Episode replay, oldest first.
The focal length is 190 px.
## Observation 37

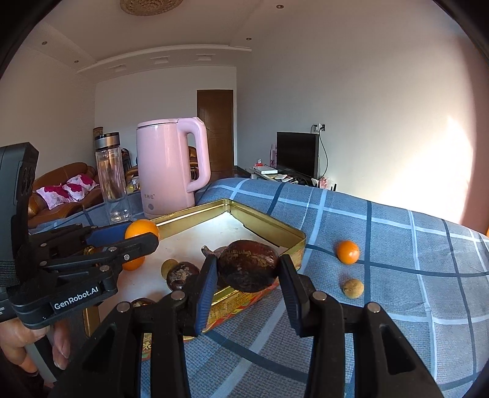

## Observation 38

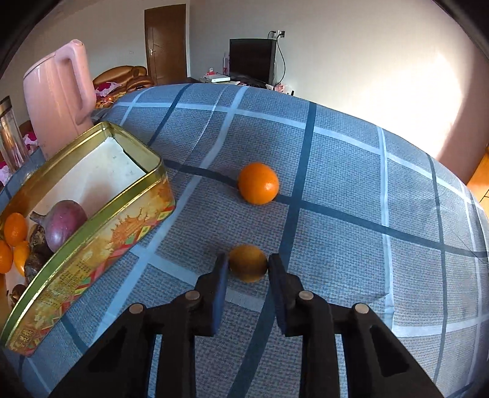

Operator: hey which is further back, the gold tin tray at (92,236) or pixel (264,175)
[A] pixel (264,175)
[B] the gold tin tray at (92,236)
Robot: [A]
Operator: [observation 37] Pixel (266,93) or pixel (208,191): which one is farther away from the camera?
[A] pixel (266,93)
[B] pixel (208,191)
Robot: [A]
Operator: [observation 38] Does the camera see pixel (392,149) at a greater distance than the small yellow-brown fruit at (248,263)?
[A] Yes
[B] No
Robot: [A]
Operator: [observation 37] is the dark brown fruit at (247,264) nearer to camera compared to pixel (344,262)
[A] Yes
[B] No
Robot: [A]
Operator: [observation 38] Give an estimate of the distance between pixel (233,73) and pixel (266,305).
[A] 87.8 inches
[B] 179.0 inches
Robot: [A]
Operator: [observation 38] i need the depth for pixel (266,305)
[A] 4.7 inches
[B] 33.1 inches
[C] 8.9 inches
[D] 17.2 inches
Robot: [A]
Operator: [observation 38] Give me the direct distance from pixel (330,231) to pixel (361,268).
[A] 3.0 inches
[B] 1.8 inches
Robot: [B]
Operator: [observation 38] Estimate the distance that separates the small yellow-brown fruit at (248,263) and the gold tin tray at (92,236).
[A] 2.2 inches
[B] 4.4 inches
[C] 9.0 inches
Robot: [B]
